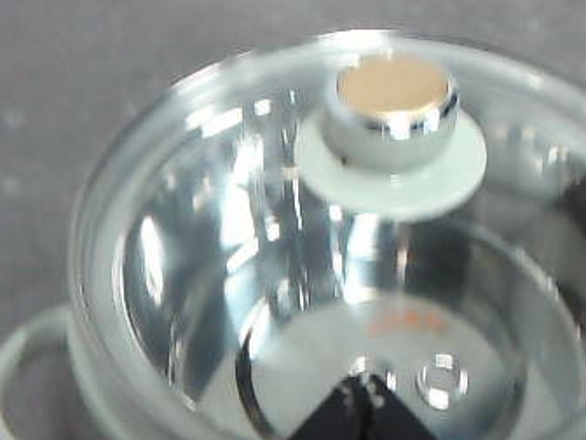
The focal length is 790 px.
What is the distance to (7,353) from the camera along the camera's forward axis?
29.3 centimetres

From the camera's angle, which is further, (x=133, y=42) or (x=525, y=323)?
(x=133, y=42)

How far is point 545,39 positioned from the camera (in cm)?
63.4

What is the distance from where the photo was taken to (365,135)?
25.7 cm

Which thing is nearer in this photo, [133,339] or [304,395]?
[133,339]

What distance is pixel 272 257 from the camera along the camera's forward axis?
1.300 ft

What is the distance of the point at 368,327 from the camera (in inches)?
15.87

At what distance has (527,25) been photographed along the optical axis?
650 mm

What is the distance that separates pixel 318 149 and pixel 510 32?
41.6 centimetres

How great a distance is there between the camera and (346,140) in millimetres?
265

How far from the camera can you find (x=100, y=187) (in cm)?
33.3

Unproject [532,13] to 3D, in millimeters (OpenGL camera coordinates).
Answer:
(203, 176, -663)

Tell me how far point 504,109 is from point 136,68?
35.7 centimetres

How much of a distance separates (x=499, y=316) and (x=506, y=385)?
34mm

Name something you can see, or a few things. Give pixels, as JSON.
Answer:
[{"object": "glass lid", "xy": [557, 224]}]

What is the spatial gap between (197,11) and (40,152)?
20.3 centimetres

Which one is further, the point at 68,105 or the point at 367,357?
the point at 68,105

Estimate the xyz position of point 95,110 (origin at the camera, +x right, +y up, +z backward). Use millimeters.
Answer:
(-144, 80, -600)
